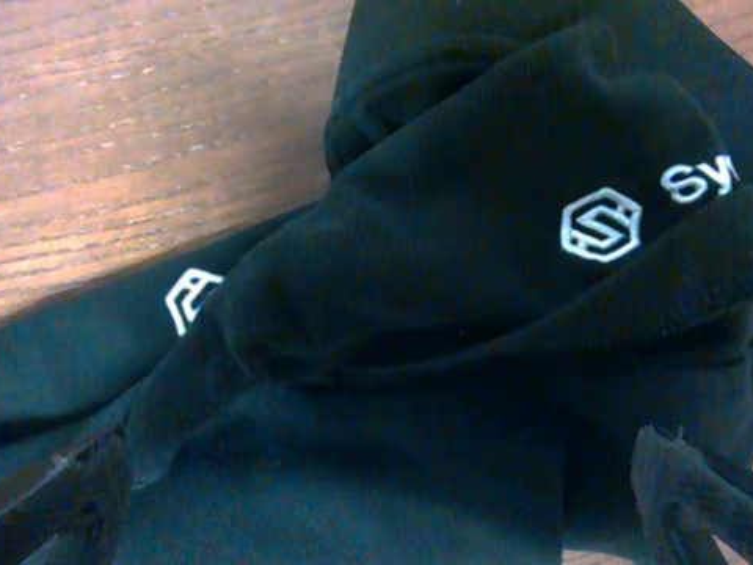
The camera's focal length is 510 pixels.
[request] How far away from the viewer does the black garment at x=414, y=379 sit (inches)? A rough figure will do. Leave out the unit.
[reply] 6
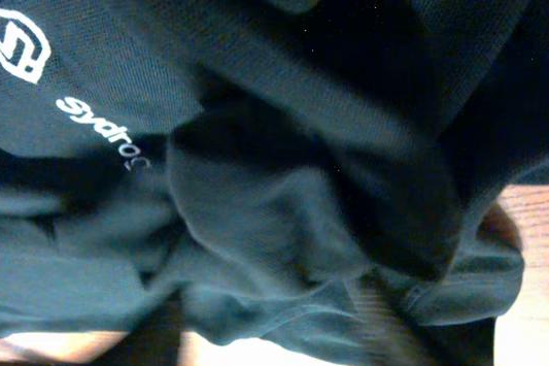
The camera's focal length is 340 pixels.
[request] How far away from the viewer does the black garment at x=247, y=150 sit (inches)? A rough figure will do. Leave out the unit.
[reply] 4
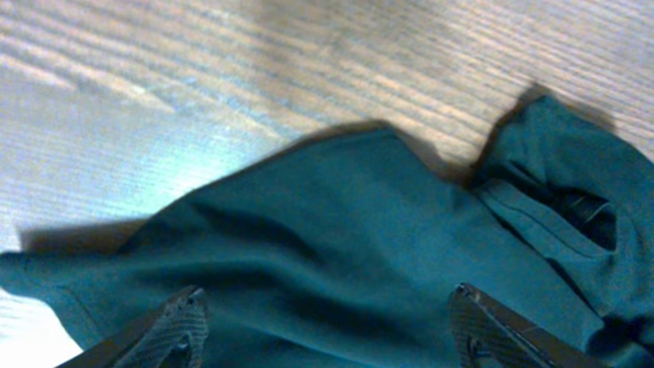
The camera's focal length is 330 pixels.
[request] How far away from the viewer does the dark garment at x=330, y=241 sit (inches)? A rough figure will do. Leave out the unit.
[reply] 10
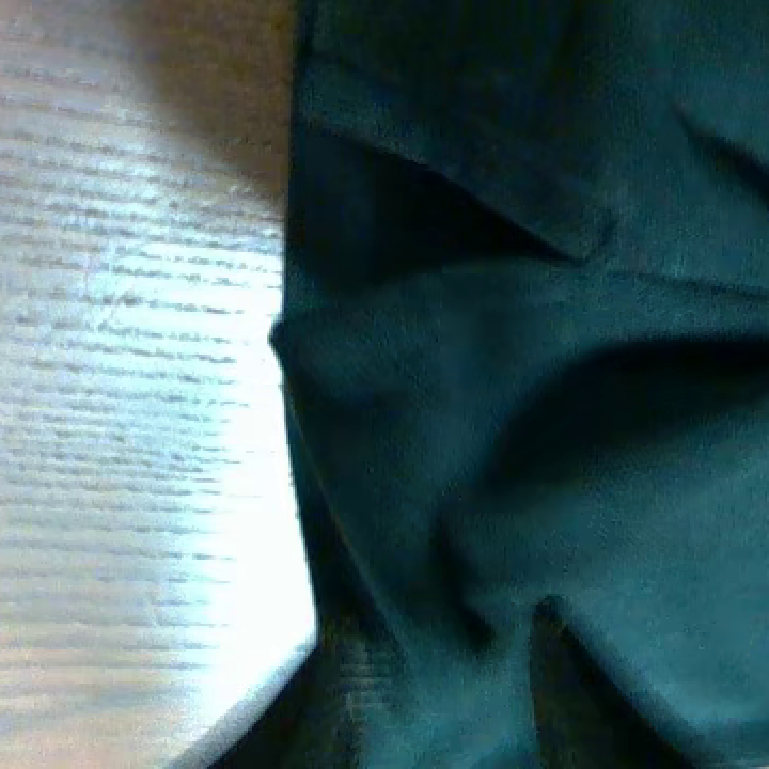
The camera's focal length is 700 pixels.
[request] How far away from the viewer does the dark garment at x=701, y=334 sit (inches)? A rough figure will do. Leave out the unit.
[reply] 6
